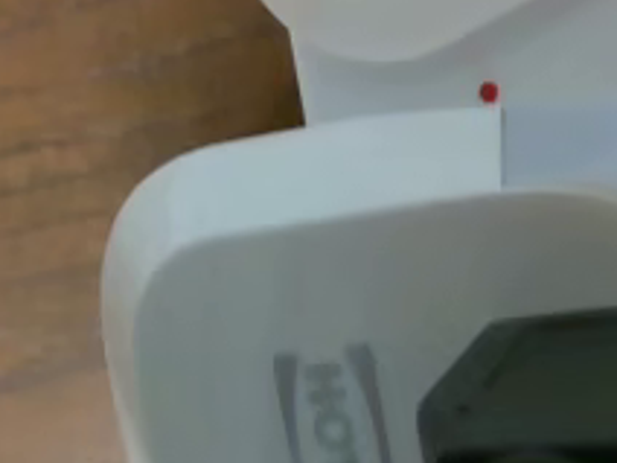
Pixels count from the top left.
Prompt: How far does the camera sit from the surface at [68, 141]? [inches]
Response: 5.7 in

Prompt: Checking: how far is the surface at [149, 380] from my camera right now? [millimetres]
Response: 82 mm

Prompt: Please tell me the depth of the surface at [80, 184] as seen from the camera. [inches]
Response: 5.7 in

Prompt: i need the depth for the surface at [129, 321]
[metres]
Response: 0.082 m

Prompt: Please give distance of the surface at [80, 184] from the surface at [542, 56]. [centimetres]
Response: 7.7 cm

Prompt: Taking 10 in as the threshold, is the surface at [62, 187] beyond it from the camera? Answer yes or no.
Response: no

